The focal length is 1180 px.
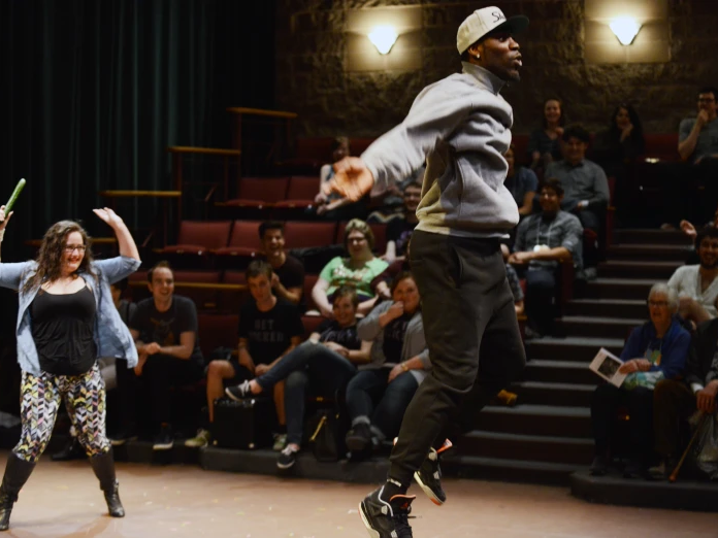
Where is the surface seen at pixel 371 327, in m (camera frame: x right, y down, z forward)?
(0.07, 0.33, 6.60)

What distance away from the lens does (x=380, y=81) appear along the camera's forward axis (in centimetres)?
1103

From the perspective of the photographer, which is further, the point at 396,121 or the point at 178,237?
the point at 396,121

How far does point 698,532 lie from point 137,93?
20.0 ft

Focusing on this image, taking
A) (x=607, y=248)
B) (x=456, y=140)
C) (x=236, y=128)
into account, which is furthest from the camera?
(x=236, y=128)

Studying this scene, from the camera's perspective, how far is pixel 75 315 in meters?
5.27

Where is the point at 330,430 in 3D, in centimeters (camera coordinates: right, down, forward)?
(-15, 87, 634)

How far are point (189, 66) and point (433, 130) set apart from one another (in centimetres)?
734

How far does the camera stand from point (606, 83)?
33.7 ft

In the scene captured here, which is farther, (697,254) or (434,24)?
(434,24)

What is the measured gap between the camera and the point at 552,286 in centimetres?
720

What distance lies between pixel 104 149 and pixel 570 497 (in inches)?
195

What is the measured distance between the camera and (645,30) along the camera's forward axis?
10.1 m

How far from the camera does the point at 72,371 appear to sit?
5.18 m

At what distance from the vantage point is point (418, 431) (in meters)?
3.25

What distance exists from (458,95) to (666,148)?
6.69 meters

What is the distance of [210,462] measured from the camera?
22.0 feet

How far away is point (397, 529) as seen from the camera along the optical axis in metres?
3.28

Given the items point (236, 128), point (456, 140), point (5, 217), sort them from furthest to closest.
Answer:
1. point (236, 128)
2. point (5, 217)
3. point (456, 140)

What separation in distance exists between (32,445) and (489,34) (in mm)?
2943

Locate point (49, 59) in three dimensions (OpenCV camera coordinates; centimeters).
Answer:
(-225, -152, 856)

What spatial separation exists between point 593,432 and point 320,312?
6.68 ft

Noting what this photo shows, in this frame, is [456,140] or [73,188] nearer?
[456,140]
